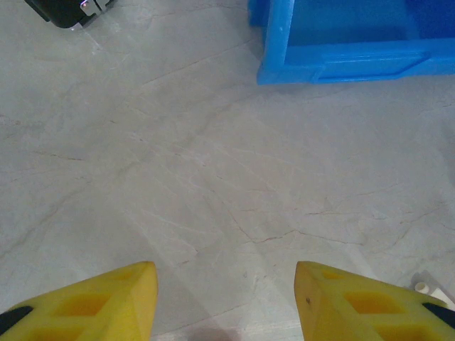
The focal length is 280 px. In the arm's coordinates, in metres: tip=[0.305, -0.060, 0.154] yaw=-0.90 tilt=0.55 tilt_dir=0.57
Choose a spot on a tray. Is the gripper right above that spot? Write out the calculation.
Tray: pixel (341, 60)
Going straight down, the gripper lands at: (214, 230)
Error right in the image ≈ 0.081 m
Error up in the image ≈ 0.115 m
Image right, in the arm's axes = (cos(yaw), sin(yaw)) = (cos(-0.90), sin(-0.90)) = (0.622, -0.783)
Image up, in the arm's axes = (-sin(yaw), cos(yaw)) = (0.783, 0.622)
Move = error right × image right + error up × image up = 0.081 × (0.622, -0.783) + 0.115 × (0.783, 0.622) = (0.140, 0.008) m
New position = tip + move = (0.305, -0.060) + (0.140, 0.008) = (0.445, -0.052) m
Distance to move = √(0.140² + 0.008²) = 0.140 m
Lined up (within 0.02 m)? 0.140 ≥ 0.02, so no
